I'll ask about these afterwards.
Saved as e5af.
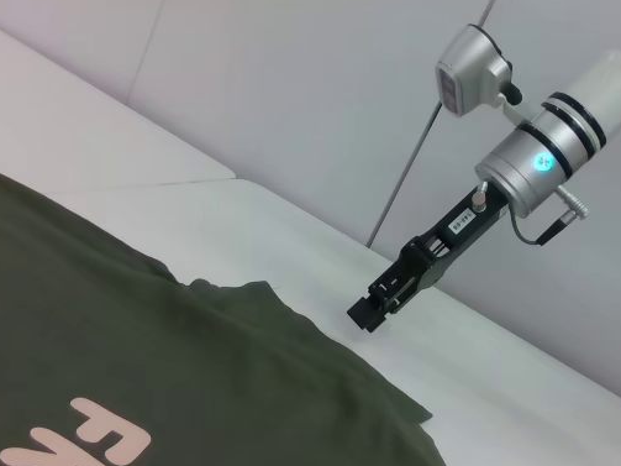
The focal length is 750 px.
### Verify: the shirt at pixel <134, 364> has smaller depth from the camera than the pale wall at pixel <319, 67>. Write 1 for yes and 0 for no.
1

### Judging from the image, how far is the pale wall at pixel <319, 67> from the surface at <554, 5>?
About 10.7 in.

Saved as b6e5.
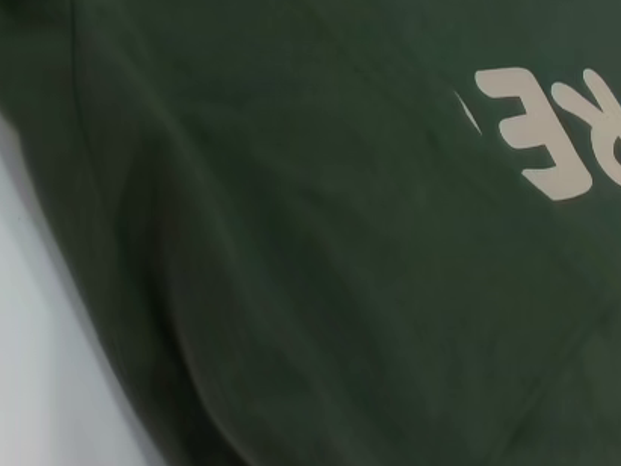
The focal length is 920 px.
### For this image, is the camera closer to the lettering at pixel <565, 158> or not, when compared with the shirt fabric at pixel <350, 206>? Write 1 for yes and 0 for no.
0

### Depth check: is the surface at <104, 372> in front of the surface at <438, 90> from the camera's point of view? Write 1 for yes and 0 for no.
1

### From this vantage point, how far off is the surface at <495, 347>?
About 10.9 in.

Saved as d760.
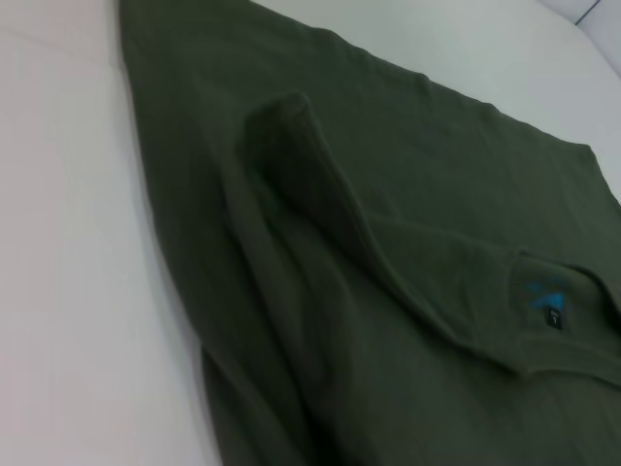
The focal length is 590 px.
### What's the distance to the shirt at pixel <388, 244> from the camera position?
About 13.1 in.

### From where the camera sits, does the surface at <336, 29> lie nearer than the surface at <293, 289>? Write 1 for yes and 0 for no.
0

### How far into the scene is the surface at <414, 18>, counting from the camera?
About 24.2 in.

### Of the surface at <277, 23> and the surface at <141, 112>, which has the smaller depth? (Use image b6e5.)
The surface at <141, 112>.

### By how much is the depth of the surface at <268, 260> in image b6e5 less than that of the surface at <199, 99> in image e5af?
28.7 in.

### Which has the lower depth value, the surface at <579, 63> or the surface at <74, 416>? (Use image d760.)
The surface at <74, 416>.

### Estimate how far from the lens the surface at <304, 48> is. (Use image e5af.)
About 35.7 in.

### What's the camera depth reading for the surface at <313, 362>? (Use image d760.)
About 9.4 in.

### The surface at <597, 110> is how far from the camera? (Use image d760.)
About 30.9 in.

